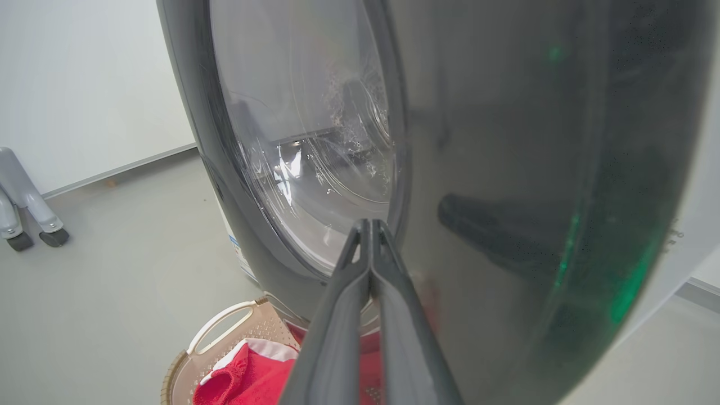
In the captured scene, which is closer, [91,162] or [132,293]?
[132,293]

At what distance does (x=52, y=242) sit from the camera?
0.614 meters

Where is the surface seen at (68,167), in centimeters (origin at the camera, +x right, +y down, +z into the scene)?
(-93.2, -11.1, 84.9)

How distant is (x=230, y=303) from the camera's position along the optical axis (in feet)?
1.808

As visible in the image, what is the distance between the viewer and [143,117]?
0.873 meters

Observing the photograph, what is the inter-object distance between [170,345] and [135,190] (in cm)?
57.6

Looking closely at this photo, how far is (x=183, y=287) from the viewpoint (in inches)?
22.44

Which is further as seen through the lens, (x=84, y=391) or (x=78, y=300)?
(x=78, y=300)

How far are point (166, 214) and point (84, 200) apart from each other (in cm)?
26.9

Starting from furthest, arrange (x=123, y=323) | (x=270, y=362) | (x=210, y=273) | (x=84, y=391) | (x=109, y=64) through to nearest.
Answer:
(x=109, y=64) > (x=210, y=273) > (x=123, y=323) > (x=84, y=391) > (x=270, y=362)

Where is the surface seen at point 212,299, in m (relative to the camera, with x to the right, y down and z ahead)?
(-0.294, 0.197, 0.554)

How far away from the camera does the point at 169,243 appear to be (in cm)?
66.6

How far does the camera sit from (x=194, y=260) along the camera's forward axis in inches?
24.78

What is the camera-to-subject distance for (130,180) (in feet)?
2.854

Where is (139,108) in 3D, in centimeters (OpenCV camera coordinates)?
(-69.7, -29.8, 85.9)

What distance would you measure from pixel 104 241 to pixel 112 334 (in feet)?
0.942

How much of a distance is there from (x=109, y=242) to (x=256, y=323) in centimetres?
51.1

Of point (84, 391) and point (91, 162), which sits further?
point (91, 162)

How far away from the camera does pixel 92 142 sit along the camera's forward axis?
86.5 cm

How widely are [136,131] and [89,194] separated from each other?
23.7 cm

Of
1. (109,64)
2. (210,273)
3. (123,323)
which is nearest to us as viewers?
(123,323)

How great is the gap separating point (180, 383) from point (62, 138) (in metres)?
0.964

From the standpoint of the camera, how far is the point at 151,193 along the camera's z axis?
0.820m
